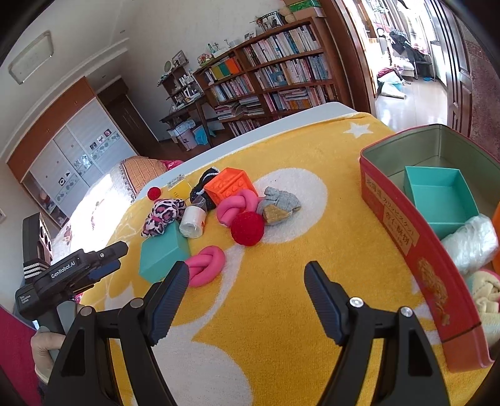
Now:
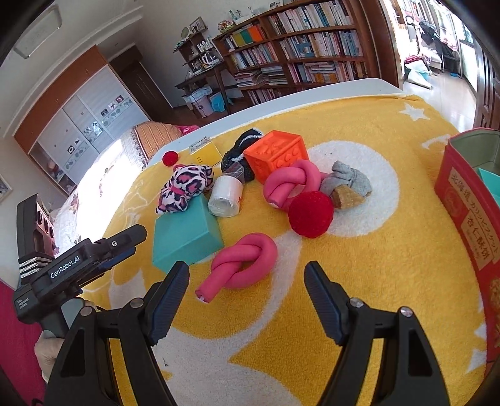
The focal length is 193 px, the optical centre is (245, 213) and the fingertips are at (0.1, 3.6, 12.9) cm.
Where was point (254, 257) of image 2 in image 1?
[207, 263]
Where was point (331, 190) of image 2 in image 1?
[262, 209]
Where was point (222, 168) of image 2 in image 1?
[190, 200]
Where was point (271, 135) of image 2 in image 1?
[225, 172]
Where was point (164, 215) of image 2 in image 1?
[148, 238]
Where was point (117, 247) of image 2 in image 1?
[104, 258]
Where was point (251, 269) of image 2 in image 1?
[205, 272]
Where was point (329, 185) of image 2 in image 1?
[261, 205]
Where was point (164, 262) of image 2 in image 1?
[148, 273]
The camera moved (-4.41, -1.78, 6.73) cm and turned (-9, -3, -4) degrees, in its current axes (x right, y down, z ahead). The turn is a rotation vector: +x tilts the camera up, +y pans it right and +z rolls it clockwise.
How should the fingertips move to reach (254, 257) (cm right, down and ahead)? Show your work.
In image 1: (207, 263)
Lens distortion: too large to triangulate
Depth ≈ 17.0 cm
Right of the camera = (x − centre x) × depth / focal length = (254 − 245) × 17.0 / 193 = 0.8 cm
Down from the camera = (y − centre y) × depth / focal length = (257 − 213) × 17.0 / 193 = 3.9 cm
From the fingertips = (right, down, depth) − fingertips = (0.8, 3.9, 17.0) − (0.1, 3.6, 12.9) = (0.7, 0.3, 4.1) cm
Would the fingertips close on that exact spot? no
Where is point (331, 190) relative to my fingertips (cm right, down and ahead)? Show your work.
In image 1: (262, 209)
Lens distortion: too large to triangulate
Depth ≈ 16.2 cm
Right of the camera ≈ 7.8 cm
Down from the camera ≈ -2.1 cm
From the fingertips = (right, down, depth) − fingertips = (7.8, -2.1, 16.2) − (0.1, 3.6, 12.9) = (7.7, -5.7, 3.3) cm
Would the fingertips close on that exact spot? no
